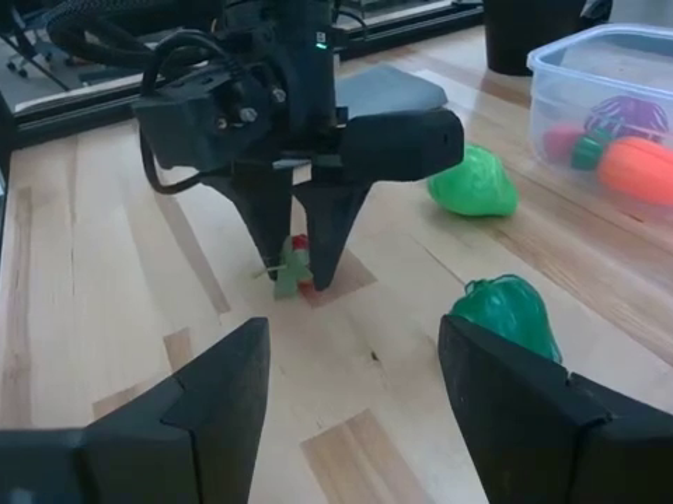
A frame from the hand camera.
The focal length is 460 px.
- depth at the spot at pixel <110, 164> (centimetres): 45
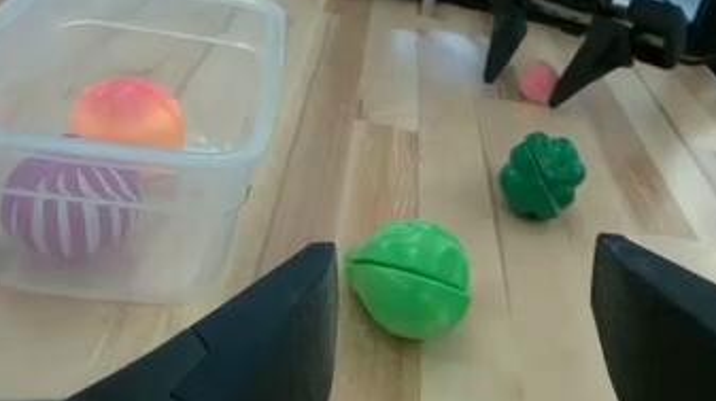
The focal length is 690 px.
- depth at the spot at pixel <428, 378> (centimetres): 29
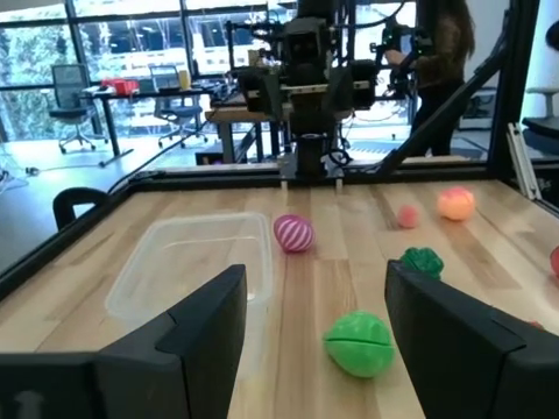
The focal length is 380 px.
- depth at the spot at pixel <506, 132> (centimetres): 71
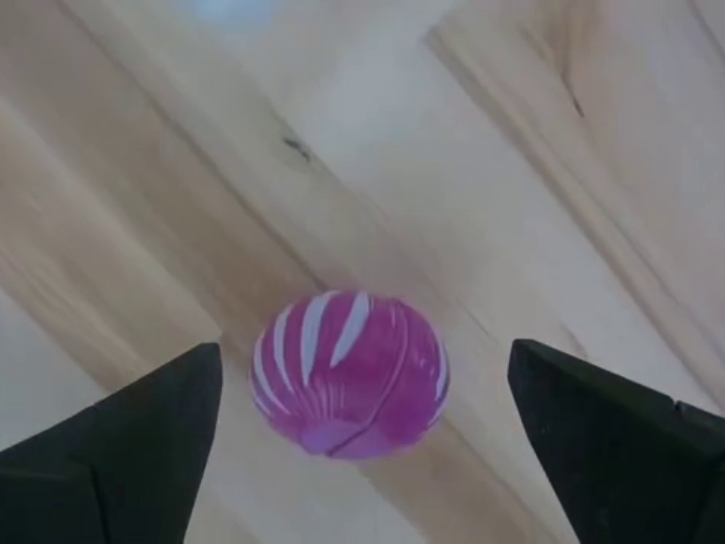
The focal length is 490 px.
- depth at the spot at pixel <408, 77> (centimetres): 16
